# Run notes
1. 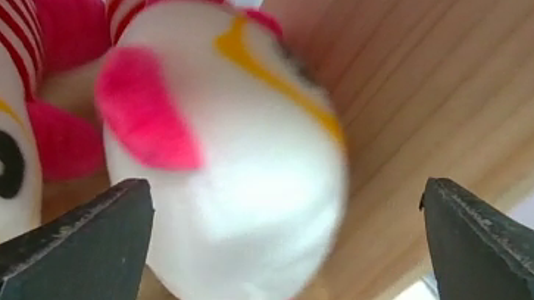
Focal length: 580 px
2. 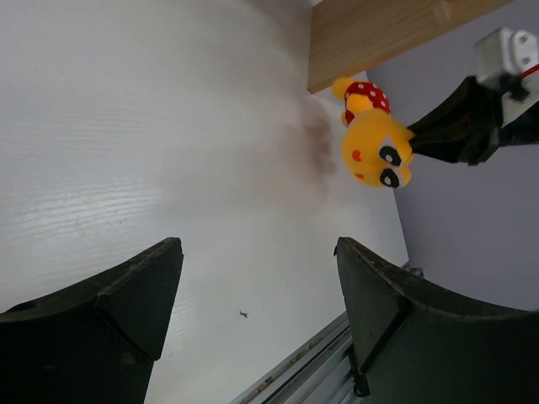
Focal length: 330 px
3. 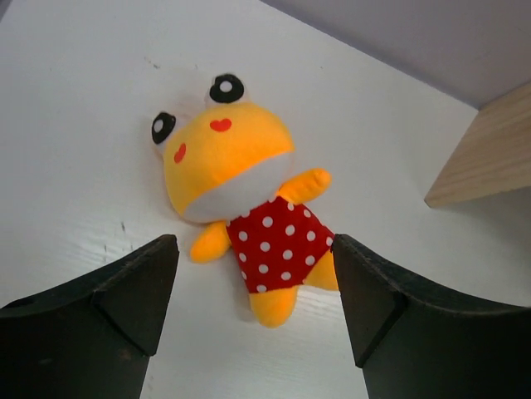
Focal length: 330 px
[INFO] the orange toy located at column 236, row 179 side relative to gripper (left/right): Left.
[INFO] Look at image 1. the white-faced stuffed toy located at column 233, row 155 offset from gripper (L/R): 1.6 centimetres left.
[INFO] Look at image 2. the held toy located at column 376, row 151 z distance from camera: 38.2 centimetres.
